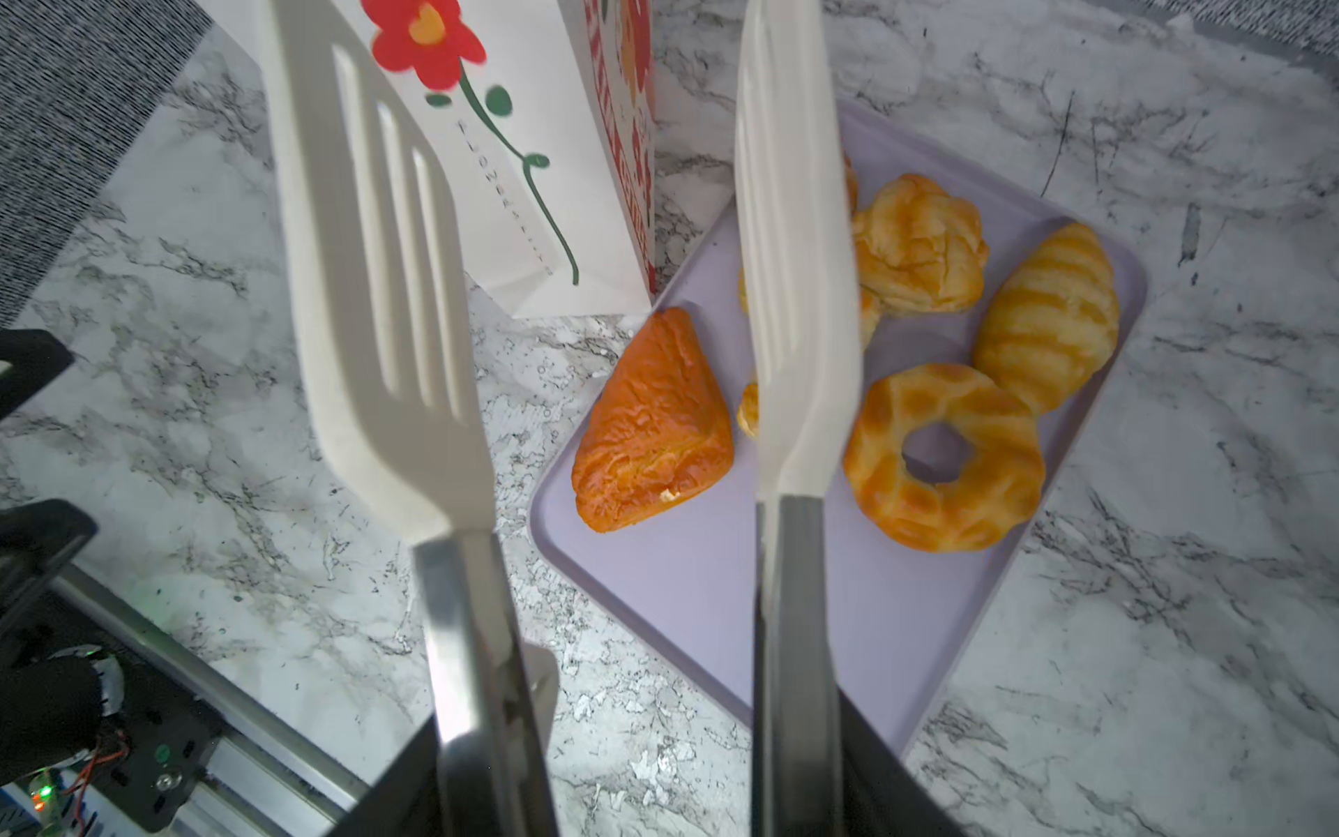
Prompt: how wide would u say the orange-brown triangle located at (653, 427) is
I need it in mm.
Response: 95 millimetres or so.

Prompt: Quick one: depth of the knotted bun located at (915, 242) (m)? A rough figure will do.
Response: That's 0.29 metres.

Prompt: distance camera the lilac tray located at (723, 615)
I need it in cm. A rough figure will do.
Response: It's about 30 centimetres away.

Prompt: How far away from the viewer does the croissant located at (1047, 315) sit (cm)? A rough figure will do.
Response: Maybe 27 centimetres.

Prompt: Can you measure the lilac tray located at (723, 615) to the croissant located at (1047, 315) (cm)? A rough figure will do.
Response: Somewhere around 26 centimetres.

